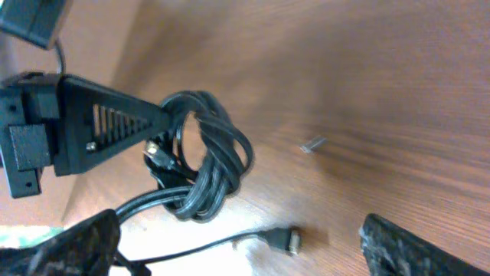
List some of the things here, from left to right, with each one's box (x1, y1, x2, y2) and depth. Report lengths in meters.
- small silver metal piece: [86, 142, 96, 152]; 0.184 m
- small silver metal piece: [289, 230, 302, 255]; 0.220 m
- small silver metal piece: [300, 136, 326, 153]; 0.233 m

